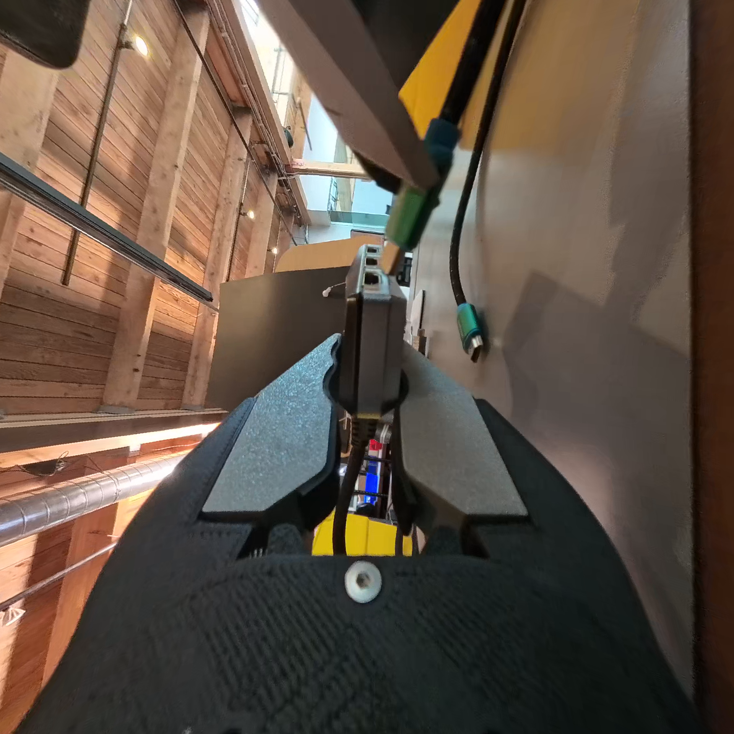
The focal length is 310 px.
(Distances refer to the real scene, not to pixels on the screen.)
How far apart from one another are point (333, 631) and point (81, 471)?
12.009 ft

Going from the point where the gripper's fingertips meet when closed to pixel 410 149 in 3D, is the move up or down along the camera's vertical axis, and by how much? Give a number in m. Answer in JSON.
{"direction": "up", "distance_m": 0.041}

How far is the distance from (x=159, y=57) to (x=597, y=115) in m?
5.02

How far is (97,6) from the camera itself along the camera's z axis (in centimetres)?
255.4

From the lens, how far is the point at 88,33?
2.51m

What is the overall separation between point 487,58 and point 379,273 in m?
0.27

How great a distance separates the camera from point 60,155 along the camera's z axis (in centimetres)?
239.2

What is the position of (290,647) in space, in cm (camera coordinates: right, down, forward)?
(-1.1, 3.9, 4.3)

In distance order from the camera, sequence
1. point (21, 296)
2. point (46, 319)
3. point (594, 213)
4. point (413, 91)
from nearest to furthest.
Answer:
point (594, 213)
point (413, 91)
point (21, 296)
point (46, 319)

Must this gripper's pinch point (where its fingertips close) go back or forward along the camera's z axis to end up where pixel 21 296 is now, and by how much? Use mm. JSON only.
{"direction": "forward", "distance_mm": 2088}

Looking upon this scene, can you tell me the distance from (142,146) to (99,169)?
65.2 centimetres

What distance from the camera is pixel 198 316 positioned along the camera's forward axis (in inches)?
171.31

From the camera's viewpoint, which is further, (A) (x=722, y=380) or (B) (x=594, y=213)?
(B) (x=594, y=213)

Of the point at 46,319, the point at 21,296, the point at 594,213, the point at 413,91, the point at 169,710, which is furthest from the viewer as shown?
the point at 46,319

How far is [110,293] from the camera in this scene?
295.9cm

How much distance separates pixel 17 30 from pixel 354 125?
0.14 m

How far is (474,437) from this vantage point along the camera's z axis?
81 mm

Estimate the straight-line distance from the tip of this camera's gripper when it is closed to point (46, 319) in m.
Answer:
3.41

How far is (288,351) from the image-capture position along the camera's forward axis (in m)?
0.55

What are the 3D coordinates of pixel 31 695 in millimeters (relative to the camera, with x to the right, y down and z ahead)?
(-2830, 2769, 2595)

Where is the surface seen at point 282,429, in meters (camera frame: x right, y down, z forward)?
(-0.023, 0.017, 0.084)

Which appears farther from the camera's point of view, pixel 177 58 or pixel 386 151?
pixel 177 58

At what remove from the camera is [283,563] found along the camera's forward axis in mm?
52

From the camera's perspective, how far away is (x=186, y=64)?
340.4cm

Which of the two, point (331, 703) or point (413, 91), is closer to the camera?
point (331, 703)

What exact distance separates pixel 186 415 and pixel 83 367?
1.02 metres

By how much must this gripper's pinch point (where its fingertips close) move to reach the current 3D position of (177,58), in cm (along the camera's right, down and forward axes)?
(-210.0, -340.8, 326.1)
